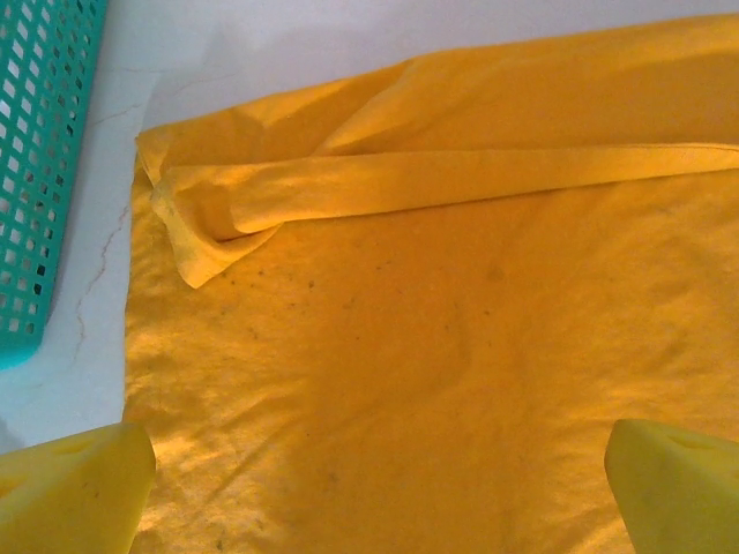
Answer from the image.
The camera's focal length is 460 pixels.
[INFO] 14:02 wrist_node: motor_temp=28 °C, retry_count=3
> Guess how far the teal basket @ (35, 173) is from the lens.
about 23.3 centimeters
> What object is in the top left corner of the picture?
It is a plastic basket with a grid of holes.
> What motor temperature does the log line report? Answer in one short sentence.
The log line reports a motor temperature of 28 °C.
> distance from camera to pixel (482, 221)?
about 25.8 centimeters
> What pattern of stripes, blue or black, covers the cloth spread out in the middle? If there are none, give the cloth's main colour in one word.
Orange
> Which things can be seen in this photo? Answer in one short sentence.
A piece of orange-yellow cloth, a green-blue plastic basket, a pale surface and two yellow gripper fingers are in view.
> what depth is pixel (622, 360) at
about 23.6 centimeters
